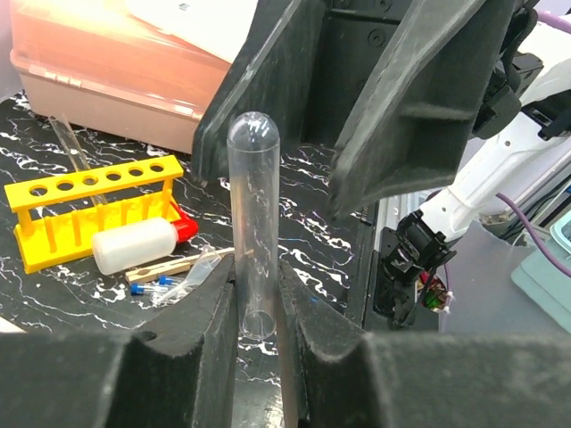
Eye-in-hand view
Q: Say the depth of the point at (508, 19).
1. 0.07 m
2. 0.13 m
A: 2.
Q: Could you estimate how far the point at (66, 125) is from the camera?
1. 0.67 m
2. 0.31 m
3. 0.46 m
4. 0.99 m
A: 1.
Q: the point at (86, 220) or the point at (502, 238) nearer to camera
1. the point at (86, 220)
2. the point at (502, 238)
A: 1.
